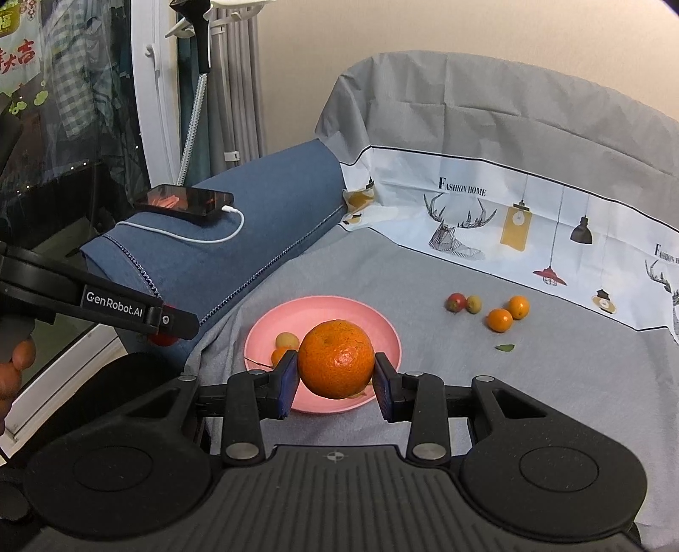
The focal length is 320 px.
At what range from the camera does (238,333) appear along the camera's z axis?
408 mm

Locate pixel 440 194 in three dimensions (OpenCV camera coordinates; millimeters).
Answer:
(248, -219, 717)

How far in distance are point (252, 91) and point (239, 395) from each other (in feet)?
3.833

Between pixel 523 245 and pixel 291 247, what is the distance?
50.4cm

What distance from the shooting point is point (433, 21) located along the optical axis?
0.618 meters

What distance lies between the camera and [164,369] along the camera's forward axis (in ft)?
1.167

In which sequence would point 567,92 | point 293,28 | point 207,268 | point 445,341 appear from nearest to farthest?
point 207,268
point 445,341
point 567,92
point 293,28

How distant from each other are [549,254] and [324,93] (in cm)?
82.9

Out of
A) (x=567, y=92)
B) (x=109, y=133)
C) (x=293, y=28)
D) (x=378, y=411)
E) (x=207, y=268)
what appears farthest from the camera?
(x=109, y=133)

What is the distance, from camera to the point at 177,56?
73.1cm

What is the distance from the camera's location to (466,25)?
1.902ft

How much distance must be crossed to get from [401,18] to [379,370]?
97.2 centimetres

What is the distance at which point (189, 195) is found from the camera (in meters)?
0.430

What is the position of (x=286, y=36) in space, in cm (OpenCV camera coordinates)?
(-17.5, -85.5, 83.9)

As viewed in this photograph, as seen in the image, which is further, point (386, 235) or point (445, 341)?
point (386, 235)

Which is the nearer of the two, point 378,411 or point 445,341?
point 378,411

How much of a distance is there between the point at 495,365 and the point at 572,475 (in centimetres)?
40.1

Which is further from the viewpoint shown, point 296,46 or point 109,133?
point 109,133

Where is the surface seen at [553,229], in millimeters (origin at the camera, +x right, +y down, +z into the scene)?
(495, -129, 601)

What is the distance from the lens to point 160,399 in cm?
7.7

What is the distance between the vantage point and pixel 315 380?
0.408 feet

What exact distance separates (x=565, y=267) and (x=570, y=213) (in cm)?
13.2

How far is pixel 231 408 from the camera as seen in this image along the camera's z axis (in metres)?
0.075
